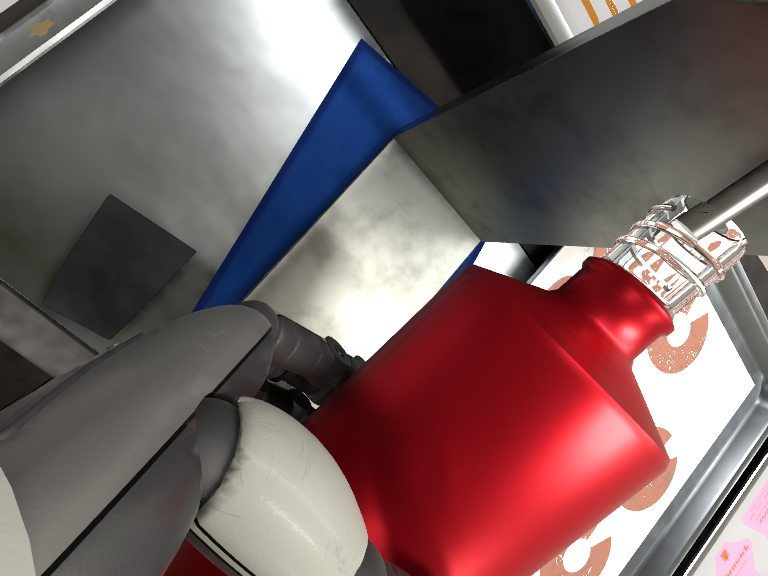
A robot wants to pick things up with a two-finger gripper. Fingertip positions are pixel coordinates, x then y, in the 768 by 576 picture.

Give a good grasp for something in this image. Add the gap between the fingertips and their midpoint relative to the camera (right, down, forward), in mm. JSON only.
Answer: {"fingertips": [[49, 240], [166, 313]], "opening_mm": 70, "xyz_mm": [-154, -5, 246]}

